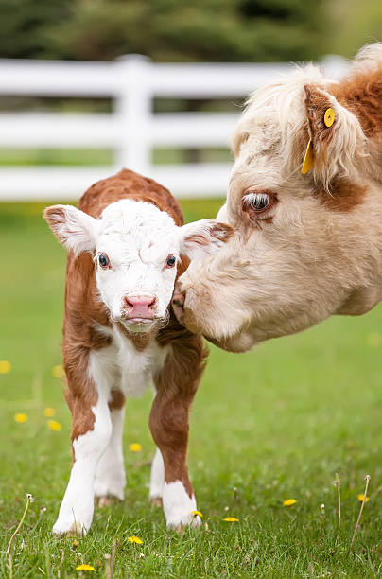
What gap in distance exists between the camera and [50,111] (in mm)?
22969

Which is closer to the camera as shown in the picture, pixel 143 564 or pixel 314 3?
pixel 143 564

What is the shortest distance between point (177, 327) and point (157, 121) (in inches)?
380

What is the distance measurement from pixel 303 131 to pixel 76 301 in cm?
122

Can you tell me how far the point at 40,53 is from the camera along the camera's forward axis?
20859mm

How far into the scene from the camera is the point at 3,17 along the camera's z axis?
66.8 feet

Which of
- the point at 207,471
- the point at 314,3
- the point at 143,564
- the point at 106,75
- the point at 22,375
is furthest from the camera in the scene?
the point at 314,3

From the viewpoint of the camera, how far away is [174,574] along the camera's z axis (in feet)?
10.3

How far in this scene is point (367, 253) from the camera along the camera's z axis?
3713mm

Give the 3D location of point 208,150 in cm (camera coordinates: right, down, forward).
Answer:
(49, -386, 2392)

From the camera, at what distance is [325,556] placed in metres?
3.52

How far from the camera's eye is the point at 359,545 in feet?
12.1

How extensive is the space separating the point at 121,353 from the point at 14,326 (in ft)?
18.4

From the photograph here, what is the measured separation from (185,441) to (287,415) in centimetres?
257

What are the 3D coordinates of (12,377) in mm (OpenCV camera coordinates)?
(-1495, 741, 7207)

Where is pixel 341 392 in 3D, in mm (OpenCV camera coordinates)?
(1221, 830, 6957)

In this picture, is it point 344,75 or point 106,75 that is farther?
point 106,75

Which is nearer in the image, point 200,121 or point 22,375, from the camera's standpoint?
point 22,375

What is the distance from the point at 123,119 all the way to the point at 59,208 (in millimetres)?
9460

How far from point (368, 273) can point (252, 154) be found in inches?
28.7

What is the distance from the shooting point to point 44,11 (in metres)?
20.7

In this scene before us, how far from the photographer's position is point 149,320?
3281 mm

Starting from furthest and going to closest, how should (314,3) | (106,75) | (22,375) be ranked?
1. (314,3)
2. (106,75)
3. (22,375)
